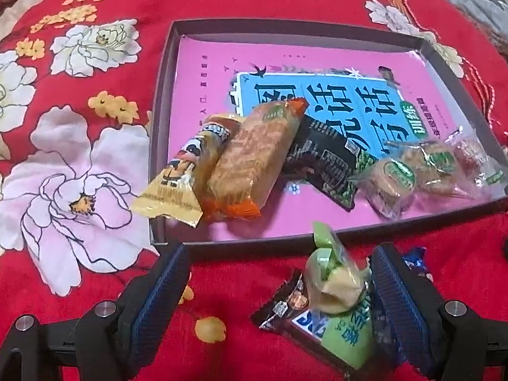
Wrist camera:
Looking at the front of a transparency of this image, is the orange snack pack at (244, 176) on the left or right of the dark pea packet at (324, 158)? Format: JSON
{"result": "left"}
After a left-right flip of the picture, where would the dark pea packet at (324, 158) sit relative to the orange snack pack: left or right? Format: JSON
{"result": "left"}
